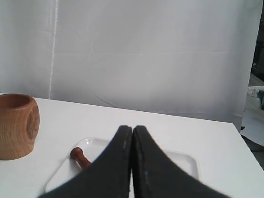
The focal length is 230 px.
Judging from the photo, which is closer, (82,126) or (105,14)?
(82,126)

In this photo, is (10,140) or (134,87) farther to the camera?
(134,87)

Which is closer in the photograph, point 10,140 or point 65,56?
point 10,140

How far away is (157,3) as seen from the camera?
72.0cm

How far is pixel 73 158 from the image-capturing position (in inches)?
19.02

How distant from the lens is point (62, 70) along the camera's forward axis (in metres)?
0.819

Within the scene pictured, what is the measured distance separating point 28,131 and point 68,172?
0.113 meters

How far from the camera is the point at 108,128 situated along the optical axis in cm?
62.8

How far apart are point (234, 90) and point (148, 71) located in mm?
291

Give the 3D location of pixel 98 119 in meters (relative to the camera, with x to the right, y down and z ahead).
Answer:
(-0.097, 0.058, 0.671)

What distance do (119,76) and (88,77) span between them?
0.112m

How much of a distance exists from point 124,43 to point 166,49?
13.9 cm

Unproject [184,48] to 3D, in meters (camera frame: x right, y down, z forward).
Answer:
(0.172, -0.167, 0.760)

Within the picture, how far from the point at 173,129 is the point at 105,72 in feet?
1.033

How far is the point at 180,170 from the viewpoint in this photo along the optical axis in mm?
77

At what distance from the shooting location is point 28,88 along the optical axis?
2.771 feet

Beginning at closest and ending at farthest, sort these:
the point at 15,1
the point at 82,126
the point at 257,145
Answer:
the point at 82,126
the point at 15,1
the point at 257,145

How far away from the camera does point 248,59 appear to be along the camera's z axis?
745 mm

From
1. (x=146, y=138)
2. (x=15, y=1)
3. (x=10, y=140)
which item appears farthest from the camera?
(x=15, y=1)

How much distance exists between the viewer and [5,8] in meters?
0.746

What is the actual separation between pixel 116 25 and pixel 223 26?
0.335 m

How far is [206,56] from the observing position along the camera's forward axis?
0.762 meters

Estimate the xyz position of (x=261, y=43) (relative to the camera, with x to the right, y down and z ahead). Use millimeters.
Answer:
(1905, -823, 3467)
